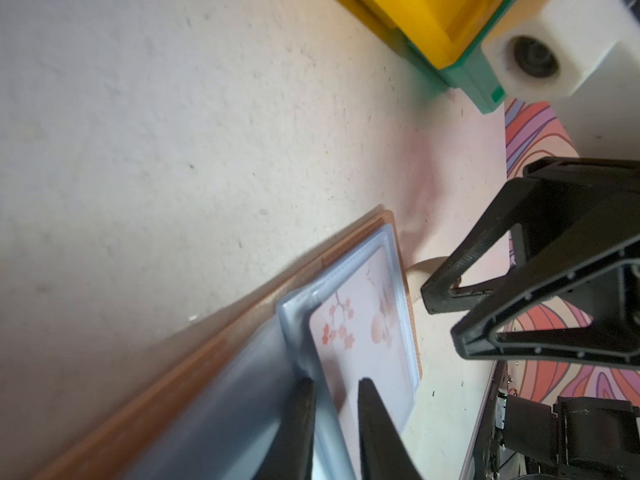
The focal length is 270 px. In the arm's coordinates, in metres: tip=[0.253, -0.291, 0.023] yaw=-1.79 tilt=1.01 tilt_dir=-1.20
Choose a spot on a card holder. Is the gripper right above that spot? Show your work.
Card holder: at (204, 360)
Spot straight below the gripper: (319, 389)
Error right in the image ≈ -0.041 m
Error up in the image ≈ 0.022 m
Image right, in the arm's axes = (cos(yaw), sin(yaw)) = (cos(-1.79), sin(-1.79)) = (-0.217, -0.976)
Image up, in the arm's axes = (-sin(yaw), cos(yaw)) = (0.976, -0.217)
Move = error right * image right + error up * image up = -0.041 * (-0.217, -0.976) + 0.022 * (0.976, -0.217) = (0.030, 0.035) m
Goal = tip + move = (0.253, -0.291) + (0.030, 0.035) = (0.283, -0.256) m
Distance to move = sqrt(0.030^2 + 0.035^2) = 0.046 m
Lined up (within 0.02 m)? 0.046 >= 0.02, so no
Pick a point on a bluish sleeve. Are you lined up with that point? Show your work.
Bluish sleeve: at (293, 335)
Spot straight below the gripper: (319, 389)
Error right in the image ≈ -0.011 m
Error up in the image ≈ 0.021 m
Image right, in the arm's axes = (cos(yaw), sin(yaw)) = (cos(-1.79), sin(-1.79)) = (-0.217, -0.976)
Image up, in the arm's axes = (-sin(yaw), cos(yaw)) = (0.976, -0.217)
Move = error right * image right + error up * image up = -0.011 * (-0.217, -0.976) + 0.021 * (0.976, -0.217) = (0.023, 0.006) m
Goal = tip + move = (0.253, -0.291) + (0.023, 0.006) = (0.276, -0.285) m
Distance to move = sqrt(0.023^2 + 0.006^2) = 0.024 m
Lined up (within 0.02 m)? 0.024 >= 0.02, so no
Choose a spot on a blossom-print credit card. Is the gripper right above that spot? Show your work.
Blossom-print credit card: at (365, 338)
Spot straight below the gripper: (319, 389)
Error right in the image ≈ 0.032 m
Error up in the image ≈ 0.010 m
Image right, in the arm's axes = (cos(yaw), sin(yaw)) = (cos(-1.79), sin(-1.79)) = (-0.217, -0.976)
Image up, in the arm's axes = (-sin(yaw), cos(yaw)) = (0.976, -0.217)
Move = error right * image right + error up * image up = 0.032 * (-0.217, -0.976) + 0.010 * (0.976, -0.217) = (0.003, -0.033) m
Goal = tip + move = (0.253, -0.291) + (0.003, -0.033) = (0.256, -0.324) m
Distance to move = sqrt(0.003^2 + (-0.033)^2) = 0.033 m
Lined up (within 0.02 m)? 0.033 >= 0.02, so no
